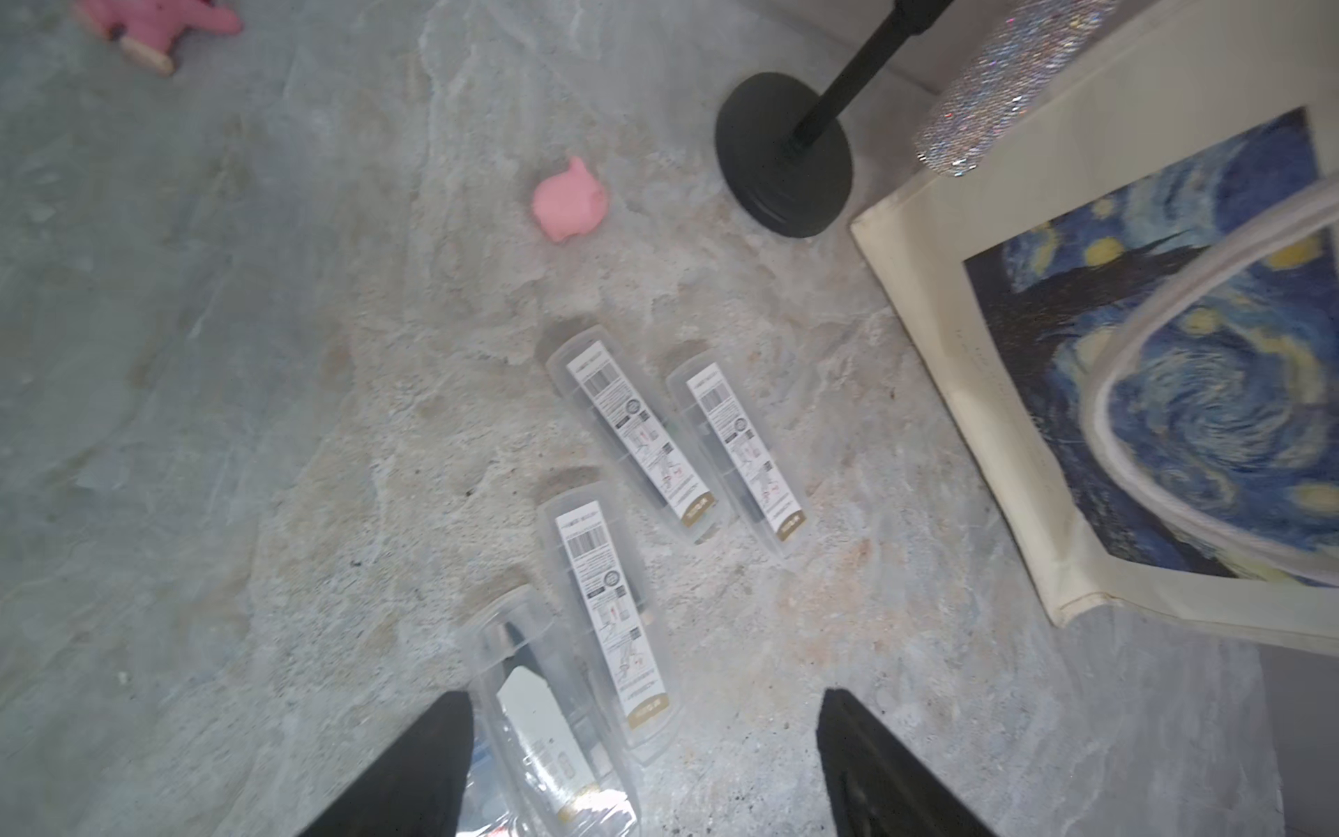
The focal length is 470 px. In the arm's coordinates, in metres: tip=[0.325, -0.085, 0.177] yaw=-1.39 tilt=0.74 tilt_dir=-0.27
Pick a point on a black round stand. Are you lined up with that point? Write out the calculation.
Black round stand: pixel (787, 155)
Going straight down, the gripper lands at: (538, 604)
Offset right in the image ≈ 0.159 m
Offset up in the image ≈ 0.277 m
Image right, in the arm's axes = (cos(yaw), sin(yaw)) = (cos(-1.39), sin(-1.39)) = (0.180, -0.984)
Image up, in the arm's axes = (-sin(yaw), cos(yaw)) = (0.984, 0.180)
Move = offset right × image right + offset up × image up = 0.159 × (0.180, -0.984) + 0.277 × (0.984, 0.180) = (0.301, -0.107) m
Target = tip + move = (0.325, -0.085) + (0.301, -0.107) = (0.626, -0.192) m
Length of the move = √(0.301² + (-0.107)²) = 0.319 m
Lined up (within 0.02 m)? 0.319 ≥ 0.02, so no
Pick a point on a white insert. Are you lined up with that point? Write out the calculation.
White insert: pixel (537, 711)
Going straight down, the gripper lands at: (538, 604)
Offset right in the image ≈ 0.002 m
Offset up in the image ≈ -0.047 m
Image right, in the arm's axes = (cos(yaw), sin(yaw)) = (cos(-1.39), sin(-1.39)) = (0.180, -0.984)
Image up, in the arm's axes = (-sin(yaw), cos(yaw)) = (0.984, 0.180)
Move = offset right × image right + offset up × image up = 0.002 × (0.180, -0.984) + (-0.047) × (0.984, 0.180) = (-0.046, -0.010) m
Target = tip + move = (0.325, -0.085) + (-0.046, -0.010) = (0.279, -0.095) m
Length of the move = √((-0.046)² + (-0.010)²) = 0.047 m
Lined up (within 0.02 m)? 0.047 ≥ 0.02, so no
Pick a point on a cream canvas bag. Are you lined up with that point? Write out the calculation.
Cream canvas bag: pixel (941, 363)
Going straight down, the gripper lands at: (538, 604)
Offset right in the image ≈ 0.296 m
Offset up in the image ≈ 0.150 m
Image right, in the arm's axes = (cos(yaw), sin(yaw)) = (cos(-1.39), sin(-1.39)) = (0.180, -0.984)
Image up, in the arm's axes = (-sin(yaw), cos(yaw)) = (0.984, 0.180)
Move = offset right × image right + offset up × image up = 0.296 × (0.180, -0.984) + 0.150 × (0.984, 0.180) = (0.201, -0.264) m
Target = tip + move = (0.325, -0.085) + (0.201, -0.264) = (0.526, -0.349) m
Length of the move = √(0.201² + (-0.264)²) = 0.332 m
Lined up (within 0.02 m)? 0.332 ≥ 0.02, so no
